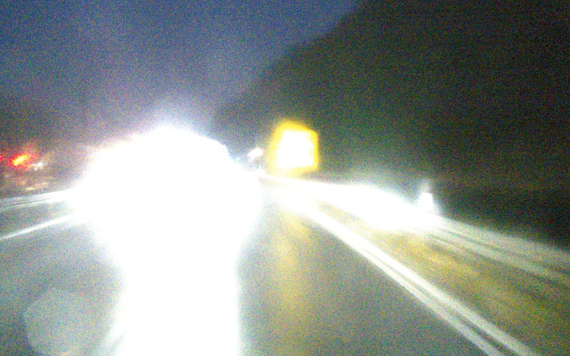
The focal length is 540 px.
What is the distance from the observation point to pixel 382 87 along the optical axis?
25.3 meters

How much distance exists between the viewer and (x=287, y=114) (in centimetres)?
4476

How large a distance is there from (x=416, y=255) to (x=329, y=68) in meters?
36.9

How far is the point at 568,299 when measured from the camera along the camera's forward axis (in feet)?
16.2

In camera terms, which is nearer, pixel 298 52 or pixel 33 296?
pixel 33 296

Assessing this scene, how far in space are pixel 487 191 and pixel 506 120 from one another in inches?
100

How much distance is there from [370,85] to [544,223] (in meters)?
16.2

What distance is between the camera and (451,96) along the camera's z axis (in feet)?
63.8

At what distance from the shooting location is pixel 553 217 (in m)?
9.78

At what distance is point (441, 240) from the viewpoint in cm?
859

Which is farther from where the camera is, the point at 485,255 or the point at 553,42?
the point at 553,42

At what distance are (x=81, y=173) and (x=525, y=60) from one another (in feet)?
95.9

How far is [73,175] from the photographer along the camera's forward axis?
118 feet

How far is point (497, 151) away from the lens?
15.4 m

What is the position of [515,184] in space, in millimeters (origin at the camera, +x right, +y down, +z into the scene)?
(5132, 129, 12114)

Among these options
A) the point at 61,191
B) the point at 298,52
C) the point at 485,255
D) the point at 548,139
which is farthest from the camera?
the point at 298,52

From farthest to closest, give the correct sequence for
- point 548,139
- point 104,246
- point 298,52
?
1. point 298,52
2. point 548,139
3. point 104,246

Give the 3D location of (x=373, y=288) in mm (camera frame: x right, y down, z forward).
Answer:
(1147, 1370, 7081)

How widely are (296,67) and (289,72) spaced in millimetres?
693

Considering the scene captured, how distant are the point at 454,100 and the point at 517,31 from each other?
133 inches

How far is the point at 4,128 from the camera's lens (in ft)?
109

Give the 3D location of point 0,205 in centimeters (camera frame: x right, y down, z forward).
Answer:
(-1769, 165, 3334)

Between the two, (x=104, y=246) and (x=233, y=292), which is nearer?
(x=233, y=292)
